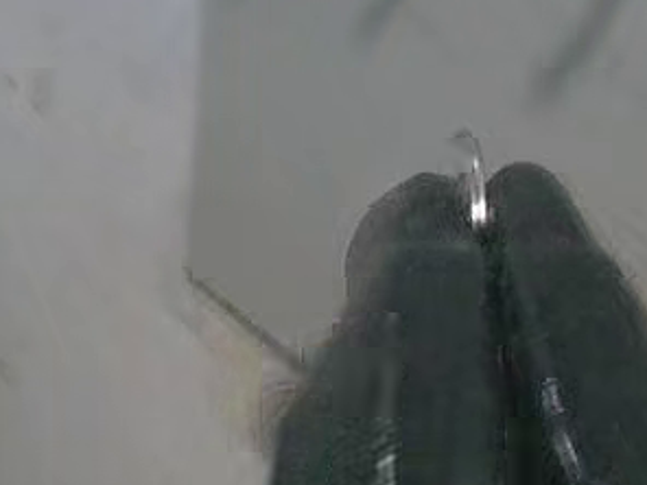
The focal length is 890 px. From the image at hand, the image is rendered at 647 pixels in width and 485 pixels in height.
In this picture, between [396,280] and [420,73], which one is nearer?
[396,280]

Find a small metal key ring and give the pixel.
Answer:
(473, 175)

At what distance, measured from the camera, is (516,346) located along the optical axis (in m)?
0.07

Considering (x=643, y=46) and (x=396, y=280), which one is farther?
(x=643, y=46)

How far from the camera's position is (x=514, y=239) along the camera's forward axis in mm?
79

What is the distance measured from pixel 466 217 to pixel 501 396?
2.4 cm

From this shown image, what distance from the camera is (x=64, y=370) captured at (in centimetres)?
47.0

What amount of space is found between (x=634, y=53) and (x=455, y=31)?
0.05m

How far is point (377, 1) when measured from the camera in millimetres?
234

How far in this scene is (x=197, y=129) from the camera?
0.32 m

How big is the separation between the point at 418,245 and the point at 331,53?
185mm

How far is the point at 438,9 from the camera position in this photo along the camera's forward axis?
21.8 centimetres

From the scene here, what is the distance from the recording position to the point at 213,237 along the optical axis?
1.079 feet

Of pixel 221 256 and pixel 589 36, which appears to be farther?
pixel 221 256

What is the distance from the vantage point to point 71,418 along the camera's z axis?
0.47 m

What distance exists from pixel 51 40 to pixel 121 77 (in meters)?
0.07

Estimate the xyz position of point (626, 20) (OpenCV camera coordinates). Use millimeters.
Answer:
(63, -46, 178)

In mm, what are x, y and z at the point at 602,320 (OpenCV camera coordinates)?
(21, 6, 67)
